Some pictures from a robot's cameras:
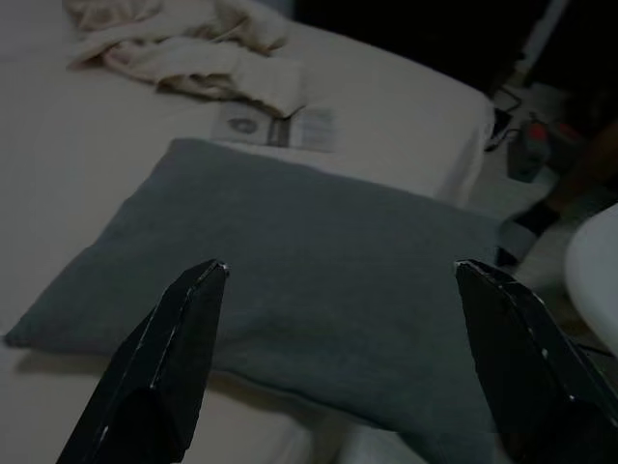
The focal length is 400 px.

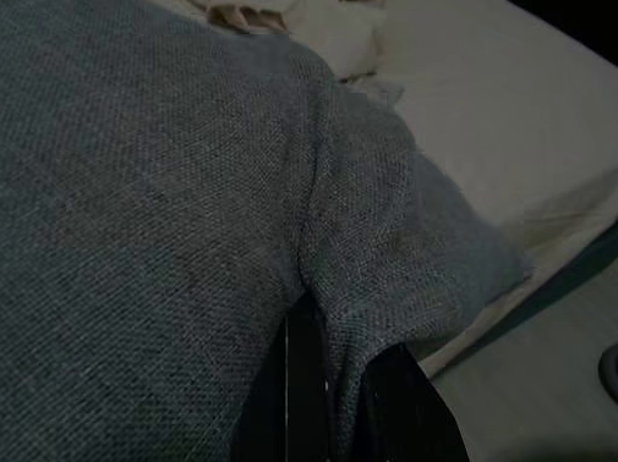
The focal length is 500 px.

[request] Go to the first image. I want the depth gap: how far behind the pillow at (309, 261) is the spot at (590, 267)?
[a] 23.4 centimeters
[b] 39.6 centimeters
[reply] a
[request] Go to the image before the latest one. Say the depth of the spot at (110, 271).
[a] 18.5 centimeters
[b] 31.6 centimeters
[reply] b
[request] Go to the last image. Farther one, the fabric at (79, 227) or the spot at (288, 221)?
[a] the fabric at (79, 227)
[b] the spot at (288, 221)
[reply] b
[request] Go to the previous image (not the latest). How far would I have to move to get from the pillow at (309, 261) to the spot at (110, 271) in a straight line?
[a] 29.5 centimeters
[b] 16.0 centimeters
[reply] b
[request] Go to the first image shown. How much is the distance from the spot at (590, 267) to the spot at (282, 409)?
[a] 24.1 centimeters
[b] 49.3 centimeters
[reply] b
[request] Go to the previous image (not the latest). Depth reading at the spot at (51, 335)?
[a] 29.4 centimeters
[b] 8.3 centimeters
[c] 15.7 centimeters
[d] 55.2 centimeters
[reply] a
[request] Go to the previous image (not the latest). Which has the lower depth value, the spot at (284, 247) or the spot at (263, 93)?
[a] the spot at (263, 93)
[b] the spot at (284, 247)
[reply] b
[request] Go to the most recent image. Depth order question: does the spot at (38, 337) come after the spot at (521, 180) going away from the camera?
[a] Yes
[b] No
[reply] b
